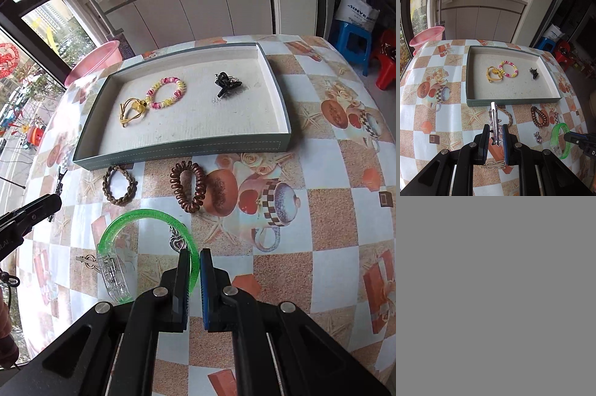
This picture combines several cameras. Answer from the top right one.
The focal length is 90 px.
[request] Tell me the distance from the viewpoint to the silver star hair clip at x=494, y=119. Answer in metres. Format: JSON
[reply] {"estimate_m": 0.126}
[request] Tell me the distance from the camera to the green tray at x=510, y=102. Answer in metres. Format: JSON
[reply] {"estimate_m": 0.221}
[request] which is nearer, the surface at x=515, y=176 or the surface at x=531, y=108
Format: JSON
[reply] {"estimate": "surface at x=515, y=176"}
